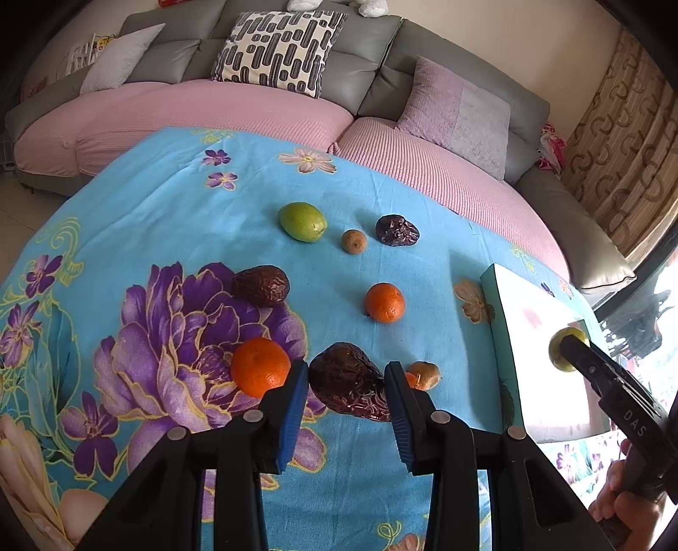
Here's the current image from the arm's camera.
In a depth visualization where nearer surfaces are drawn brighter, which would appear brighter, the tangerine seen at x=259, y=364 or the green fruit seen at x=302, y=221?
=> the tangerine
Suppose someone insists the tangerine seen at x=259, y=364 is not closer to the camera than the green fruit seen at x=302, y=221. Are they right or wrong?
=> wrong
